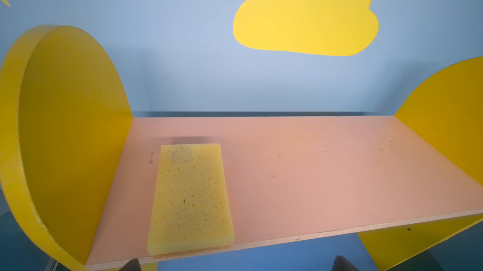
**Camera-frame coordinates of the yellow sponge (x right, y down, z forward), in cm?**
-4.0, 5.8, 17.7

